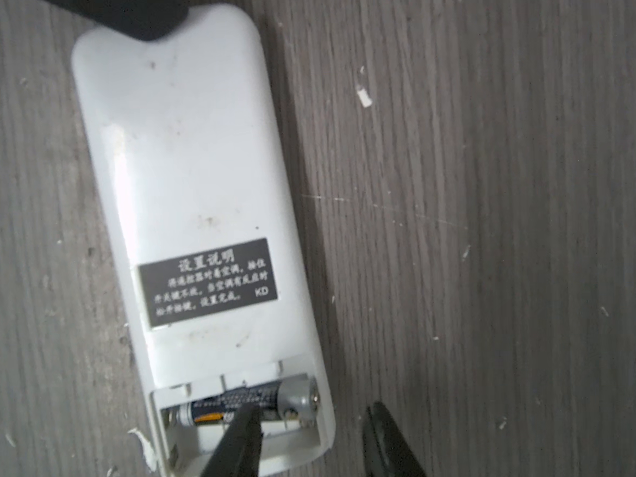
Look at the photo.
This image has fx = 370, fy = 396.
Q: How wide must the gripper open to fit around the black label @ (202, 283)? (Unit: centimeters)
A: 1.7 centimeters
Q: What is the longest dimension of the black label @ (202, 283)? (Unit: centimeters)
A: 3.7 centimeters
Q: What's the depth to the battery? (Unit: centimeters)
A: 10.9 centimeters
